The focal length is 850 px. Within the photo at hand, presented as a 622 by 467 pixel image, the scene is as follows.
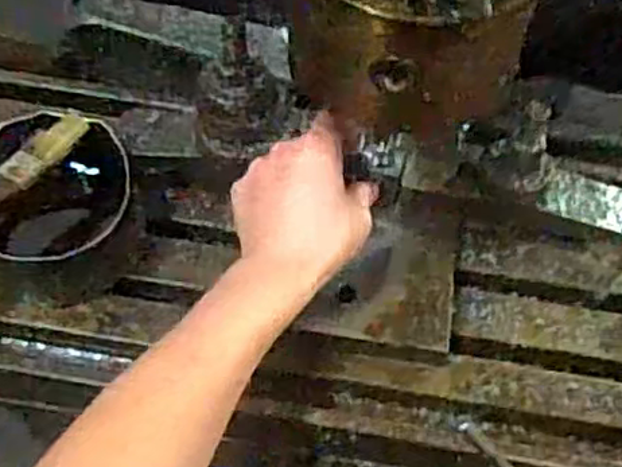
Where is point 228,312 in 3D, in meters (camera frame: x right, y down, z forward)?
(-0.040, 0.038, 0.408)

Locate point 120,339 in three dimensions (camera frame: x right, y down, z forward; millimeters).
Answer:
(-117, 65, 518)

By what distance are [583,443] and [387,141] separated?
0.728 ft

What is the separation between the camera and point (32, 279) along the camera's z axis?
1.745ft

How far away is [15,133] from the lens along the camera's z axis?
1.736 ft

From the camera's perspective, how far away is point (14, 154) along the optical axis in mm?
518

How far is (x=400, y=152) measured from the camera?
54.4 centimetres

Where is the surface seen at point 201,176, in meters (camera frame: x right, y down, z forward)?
(-0.074, -0.038, 0.576)

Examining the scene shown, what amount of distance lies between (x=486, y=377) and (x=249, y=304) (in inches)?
6.76

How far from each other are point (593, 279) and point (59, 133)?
34.9 cm

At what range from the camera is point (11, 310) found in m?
0.53

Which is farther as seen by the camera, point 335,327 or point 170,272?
point 170,272

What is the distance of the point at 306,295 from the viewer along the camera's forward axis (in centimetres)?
44.6

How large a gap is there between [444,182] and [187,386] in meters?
0.25

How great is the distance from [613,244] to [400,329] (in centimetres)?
16.6

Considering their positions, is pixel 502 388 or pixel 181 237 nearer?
pixel 502 388

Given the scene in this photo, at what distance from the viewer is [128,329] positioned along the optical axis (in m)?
0.51

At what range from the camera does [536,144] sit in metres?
0.51

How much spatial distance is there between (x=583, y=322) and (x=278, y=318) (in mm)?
221

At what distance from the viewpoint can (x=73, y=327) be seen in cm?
51.7
